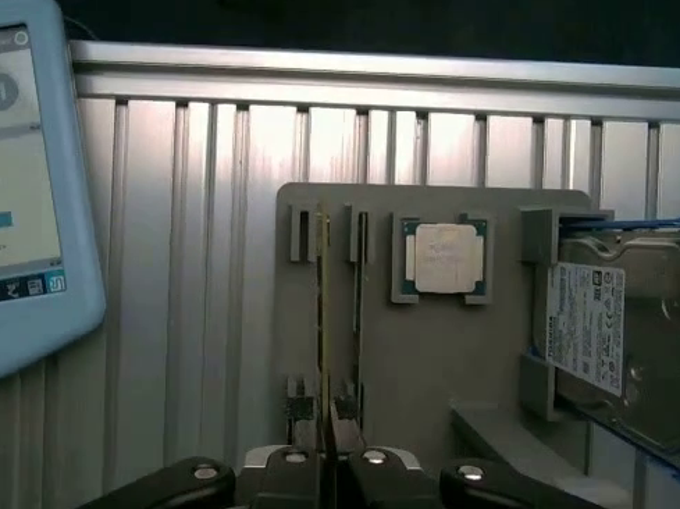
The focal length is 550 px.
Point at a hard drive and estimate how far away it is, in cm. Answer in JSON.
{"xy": [637, 344], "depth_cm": 25.1}
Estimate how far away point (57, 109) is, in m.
0.326
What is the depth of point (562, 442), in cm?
36.1
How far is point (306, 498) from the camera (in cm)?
9.0
